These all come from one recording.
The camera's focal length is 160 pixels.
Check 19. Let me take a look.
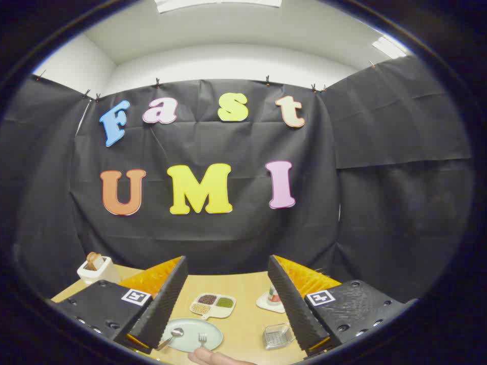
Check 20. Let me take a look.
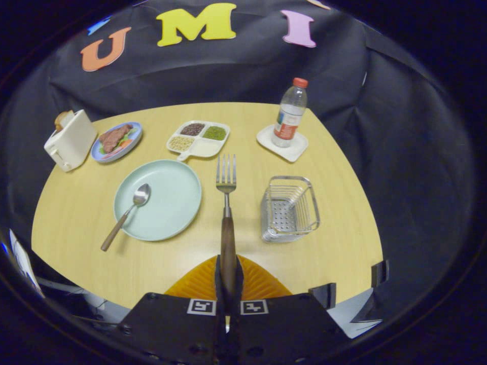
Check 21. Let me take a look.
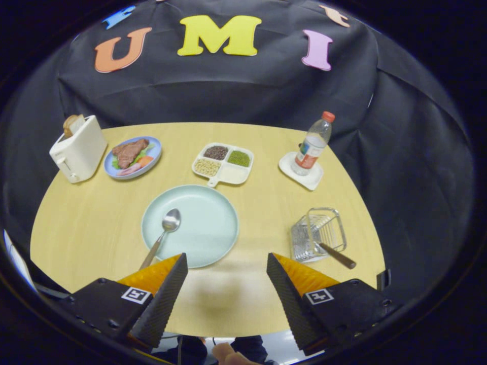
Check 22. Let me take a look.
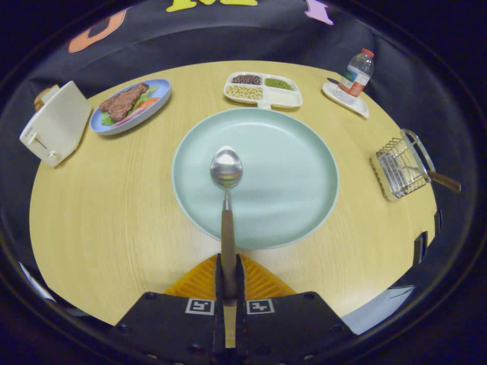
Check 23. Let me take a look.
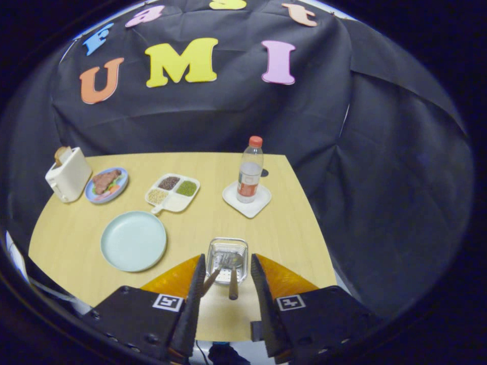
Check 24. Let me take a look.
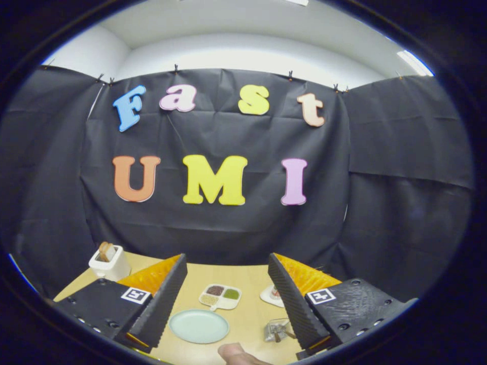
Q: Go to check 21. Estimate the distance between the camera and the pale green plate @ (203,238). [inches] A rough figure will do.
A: 12 in from the camera.
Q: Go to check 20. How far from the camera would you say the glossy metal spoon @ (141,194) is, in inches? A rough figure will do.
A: Somewhere near 12 in.
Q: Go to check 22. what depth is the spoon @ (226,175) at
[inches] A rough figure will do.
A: 8 in.
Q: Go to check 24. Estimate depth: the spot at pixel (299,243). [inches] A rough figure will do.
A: Estimated at 37 in.
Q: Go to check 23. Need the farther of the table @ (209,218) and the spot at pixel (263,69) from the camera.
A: That's the spot at pixel (263,69).
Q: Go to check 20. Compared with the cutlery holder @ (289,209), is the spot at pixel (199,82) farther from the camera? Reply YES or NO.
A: YES
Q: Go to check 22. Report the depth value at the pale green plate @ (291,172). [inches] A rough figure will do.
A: About 8 in.
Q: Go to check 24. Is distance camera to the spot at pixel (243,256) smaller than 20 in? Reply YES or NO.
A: NO
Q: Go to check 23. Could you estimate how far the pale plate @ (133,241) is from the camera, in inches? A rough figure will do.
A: About 13 in from the camera.
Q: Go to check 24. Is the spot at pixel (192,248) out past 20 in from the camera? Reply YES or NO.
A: YES
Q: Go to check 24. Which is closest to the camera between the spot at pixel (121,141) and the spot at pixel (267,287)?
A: The spot at pixel (267,287) is nearer the lens.
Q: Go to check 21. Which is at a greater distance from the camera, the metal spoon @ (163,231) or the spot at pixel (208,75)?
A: The spot at pixel (208,75) lies farther out.
